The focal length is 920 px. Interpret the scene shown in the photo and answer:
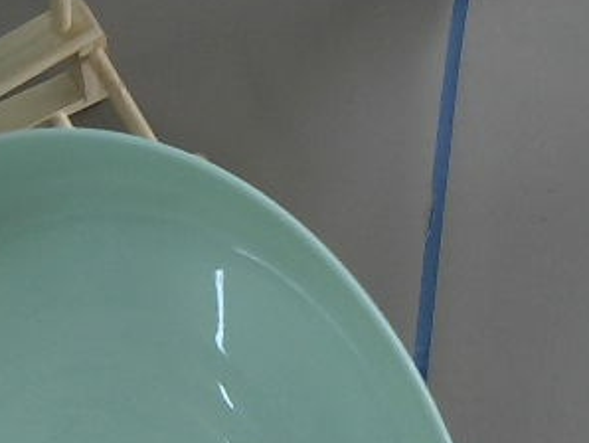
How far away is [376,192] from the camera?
1.850ft

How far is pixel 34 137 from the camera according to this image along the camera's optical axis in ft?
0.67

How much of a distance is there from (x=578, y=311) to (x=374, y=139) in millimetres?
169

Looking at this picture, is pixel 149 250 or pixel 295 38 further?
pixel 295 38

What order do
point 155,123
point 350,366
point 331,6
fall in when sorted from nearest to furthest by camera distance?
point 350,366 → point 155,123 → point 331,6

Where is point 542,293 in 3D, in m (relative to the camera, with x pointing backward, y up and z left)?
(-0.569, -0.046, -0.156)

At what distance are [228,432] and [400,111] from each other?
39.8 cm

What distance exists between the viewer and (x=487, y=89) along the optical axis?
59.4 centimetres

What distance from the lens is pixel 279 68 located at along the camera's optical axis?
1.869ft

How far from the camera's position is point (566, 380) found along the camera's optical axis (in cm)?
55.9

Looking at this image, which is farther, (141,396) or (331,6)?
(331,6)

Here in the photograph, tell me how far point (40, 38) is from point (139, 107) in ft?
0.34

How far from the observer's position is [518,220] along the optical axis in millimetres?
577

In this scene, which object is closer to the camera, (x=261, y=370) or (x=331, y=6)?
(x=261, y=370)

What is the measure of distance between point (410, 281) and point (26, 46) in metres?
0.25

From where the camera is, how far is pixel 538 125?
594 millimetres

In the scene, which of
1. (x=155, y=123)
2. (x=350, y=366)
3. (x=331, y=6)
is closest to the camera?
(x=350, y=366)

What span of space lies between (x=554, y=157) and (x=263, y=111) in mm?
194

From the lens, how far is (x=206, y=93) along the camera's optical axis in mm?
558

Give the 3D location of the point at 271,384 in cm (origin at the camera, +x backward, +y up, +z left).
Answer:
(-20.4, -3.5, 0.5)

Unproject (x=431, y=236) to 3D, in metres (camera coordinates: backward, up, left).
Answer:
(-0.564, -0.009, -0.085)

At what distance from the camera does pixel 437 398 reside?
54.2 cm

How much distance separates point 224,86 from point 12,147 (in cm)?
36.3
